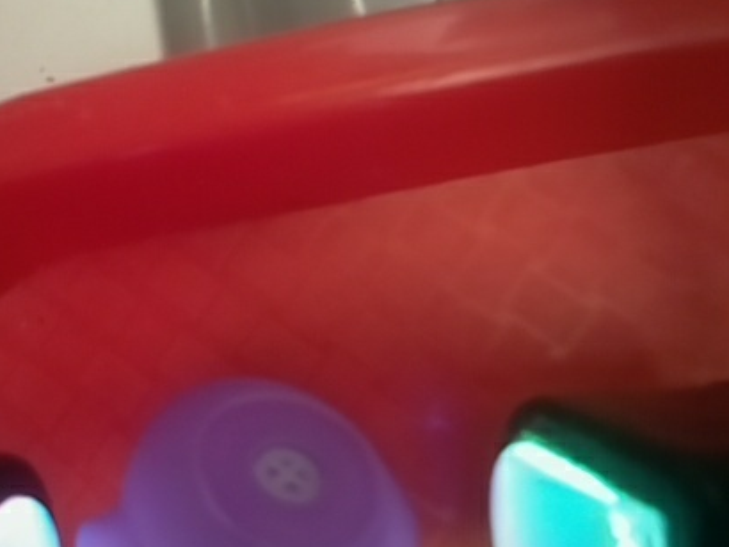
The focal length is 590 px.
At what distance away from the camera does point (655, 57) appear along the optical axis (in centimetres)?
6.8

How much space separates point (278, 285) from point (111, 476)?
3.3 cm

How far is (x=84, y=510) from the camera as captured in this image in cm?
7.1

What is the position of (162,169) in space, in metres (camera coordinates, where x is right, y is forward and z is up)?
(-0.023, 0.067, 0.012)

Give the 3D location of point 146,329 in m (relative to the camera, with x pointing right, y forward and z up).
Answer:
(-0.028, 0.074, -0.007)

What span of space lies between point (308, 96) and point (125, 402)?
45 millimetres

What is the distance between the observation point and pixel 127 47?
8.6 centimetres

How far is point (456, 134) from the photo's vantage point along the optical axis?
0.234ft

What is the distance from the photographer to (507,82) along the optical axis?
6.7 cm

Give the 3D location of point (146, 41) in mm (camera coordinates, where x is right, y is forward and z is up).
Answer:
(-33, 87, 36)

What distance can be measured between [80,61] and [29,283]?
0.120 feet

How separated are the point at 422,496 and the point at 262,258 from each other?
0.036 metres

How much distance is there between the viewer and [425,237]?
0.077m

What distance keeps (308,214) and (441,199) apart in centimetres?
1.7

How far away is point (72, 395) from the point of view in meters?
0.073

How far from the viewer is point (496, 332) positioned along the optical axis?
7.6cm

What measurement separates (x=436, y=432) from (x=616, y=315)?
0.027m

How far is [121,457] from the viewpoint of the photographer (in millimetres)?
72
